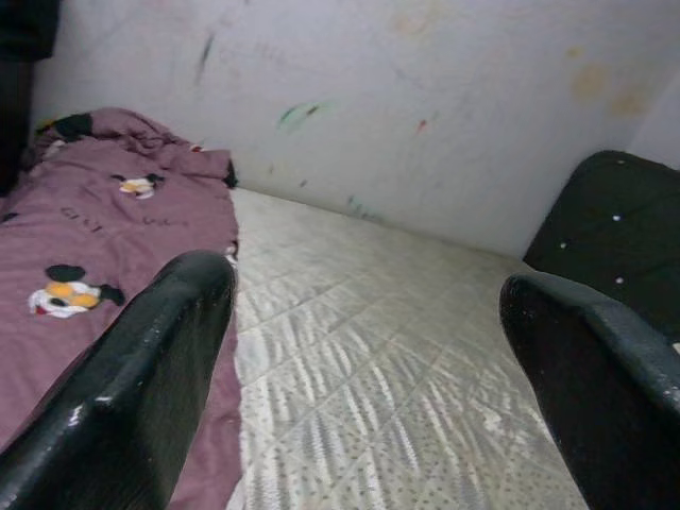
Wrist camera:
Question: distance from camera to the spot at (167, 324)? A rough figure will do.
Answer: The camera is 0.07 metres from the spot at (167, 324).

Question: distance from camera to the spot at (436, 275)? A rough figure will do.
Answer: The camera is 1.27 metres from the spot at (436, 275).

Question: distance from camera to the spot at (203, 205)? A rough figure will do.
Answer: The camera is 1.00 metres from the spot at (203, 205).

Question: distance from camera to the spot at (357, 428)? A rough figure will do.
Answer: The camera is 0.61 metres from the spot at (357, 428).

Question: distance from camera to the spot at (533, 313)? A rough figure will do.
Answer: The camera is 0.09 metres from the spot at (533, 313).

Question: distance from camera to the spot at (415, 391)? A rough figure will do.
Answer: The camera is 0.73 metres from the spot at (415, 391).

